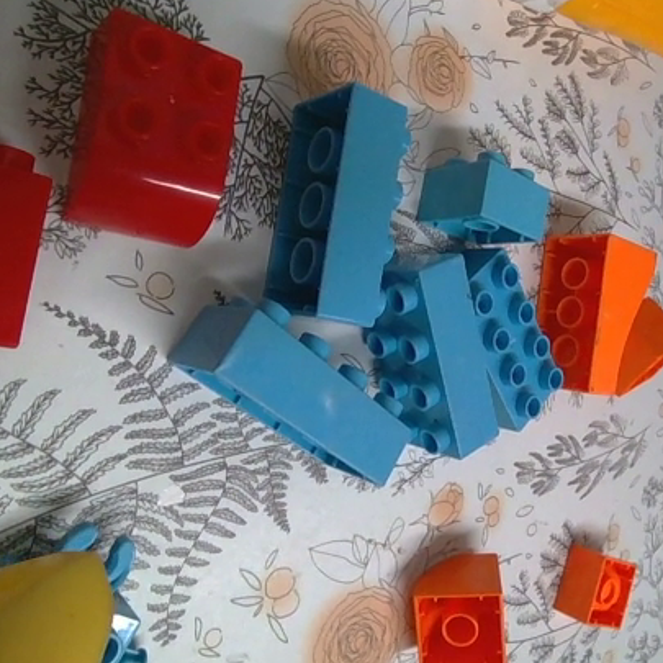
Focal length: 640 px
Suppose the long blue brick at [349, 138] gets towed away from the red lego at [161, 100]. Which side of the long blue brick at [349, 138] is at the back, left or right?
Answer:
left
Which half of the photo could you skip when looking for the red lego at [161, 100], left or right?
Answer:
right
